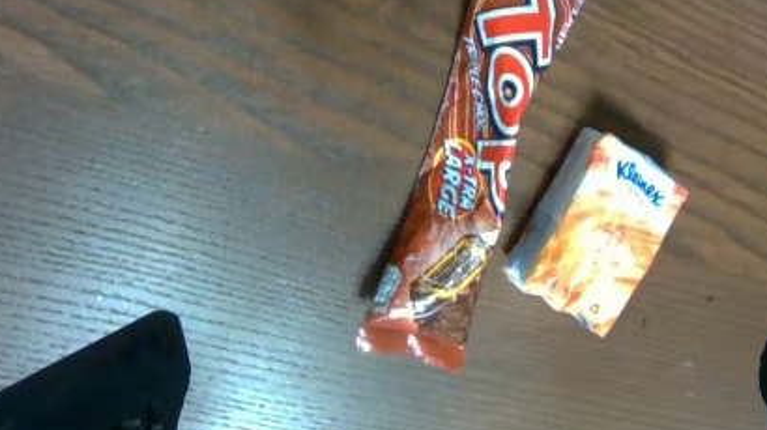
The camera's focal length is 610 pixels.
[request] I need the offset from my fingertips to the packet at column 526, row 0 along my own left/right, up/down and forward/back axes. Report lengths in inches. Just the number. Count right and up and forward as positive.
[reply] +1, +1, +6
